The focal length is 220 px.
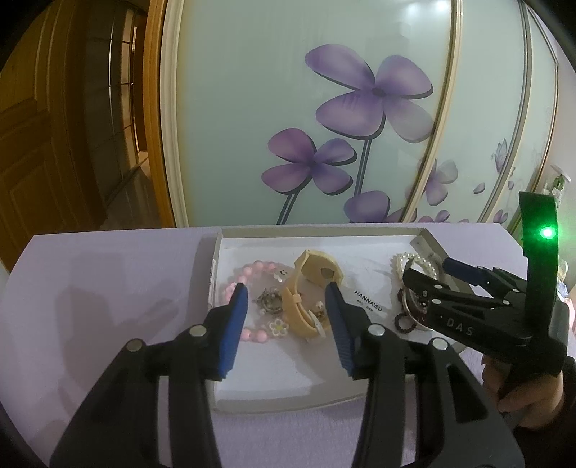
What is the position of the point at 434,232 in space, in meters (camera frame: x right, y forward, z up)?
(0.269, 0.340, 0.006)

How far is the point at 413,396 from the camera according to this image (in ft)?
0.433

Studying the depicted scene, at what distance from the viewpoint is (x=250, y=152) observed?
54.7 cm

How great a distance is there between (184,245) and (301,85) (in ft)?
1.506

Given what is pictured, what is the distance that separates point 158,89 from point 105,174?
5.399ft

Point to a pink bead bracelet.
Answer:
(248,272)

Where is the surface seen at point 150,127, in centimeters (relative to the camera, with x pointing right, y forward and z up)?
(-33.2, 41.4, 26.2)

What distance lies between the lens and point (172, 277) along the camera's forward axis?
0.210 metres

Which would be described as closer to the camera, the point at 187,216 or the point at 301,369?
the point at 301,369

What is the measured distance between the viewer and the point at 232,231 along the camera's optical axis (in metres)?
0.246

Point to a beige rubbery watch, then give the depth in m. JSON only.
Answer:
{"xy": [306, 288], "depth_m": 0.220}

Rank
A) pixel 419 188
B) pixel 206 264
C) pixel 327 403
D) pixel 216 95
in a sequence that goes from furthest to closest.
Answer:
pixel 419 188 > pixel 216 95 > pixel 206 264 > pixel 327 403

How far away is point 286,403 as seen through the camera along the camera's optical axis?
13.1 cm

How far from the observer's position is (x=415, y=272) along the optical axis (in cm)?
17.6

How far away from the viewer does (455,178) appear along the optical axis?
2.534ft

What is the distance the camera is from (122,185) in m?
1.759

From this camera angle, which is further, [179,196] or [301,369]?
[179,196]

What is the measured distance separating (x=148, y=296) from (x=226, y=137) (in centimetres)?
44.7

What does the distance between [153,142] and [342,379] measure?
590 mm
